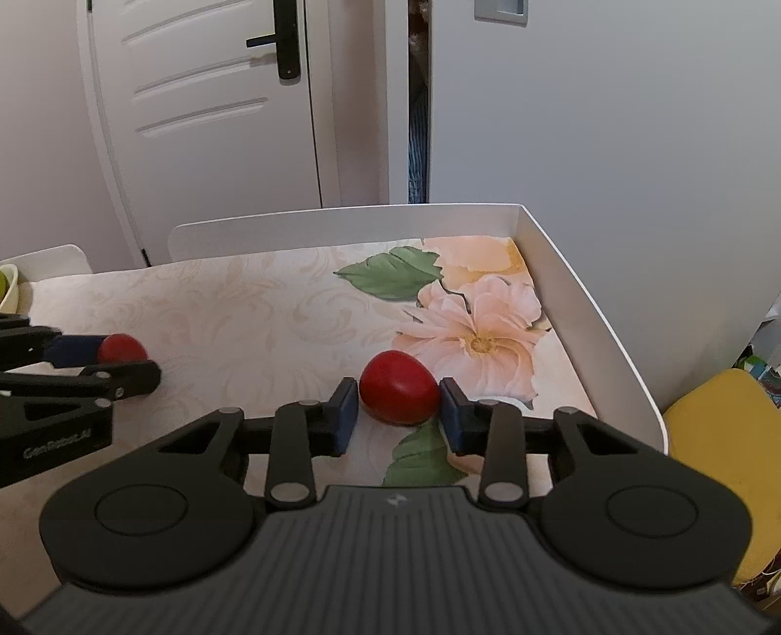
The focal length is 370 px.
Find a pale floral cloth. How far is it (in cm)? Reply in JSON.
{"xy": [256, 333], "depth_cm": 20.3}
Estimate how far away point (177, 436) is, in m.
0.072
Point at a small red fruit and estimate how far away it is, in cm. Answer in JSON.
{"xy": [397, 389], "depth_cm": 13.2}
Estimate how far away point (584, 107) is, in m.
0.263
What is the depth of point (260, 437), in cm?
8.7
